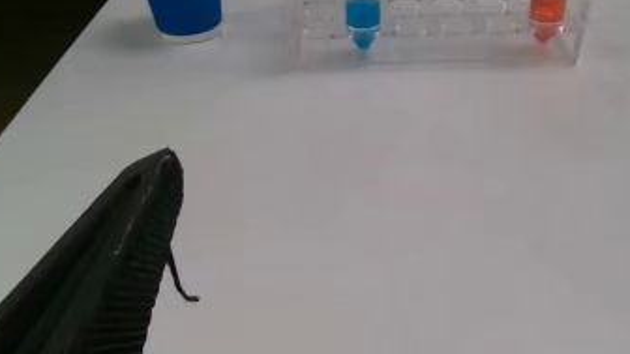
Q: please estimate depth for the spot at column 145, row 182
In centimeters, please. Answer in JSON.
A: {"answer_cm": 10.3}
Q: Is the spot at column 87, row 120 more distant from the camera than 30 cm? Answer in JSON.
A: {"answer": true}
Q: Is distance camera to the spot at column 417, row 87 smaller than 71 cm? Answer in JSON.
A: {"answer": true}
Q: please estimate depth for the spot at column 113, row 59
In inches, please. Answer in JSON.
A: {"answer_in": 21.2}
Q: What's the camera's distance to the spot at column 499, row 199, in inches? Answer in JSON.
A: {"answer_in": 14.3}
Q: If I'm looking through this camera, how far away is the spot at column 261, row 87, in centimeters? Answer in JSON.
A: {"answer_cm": 48.3}
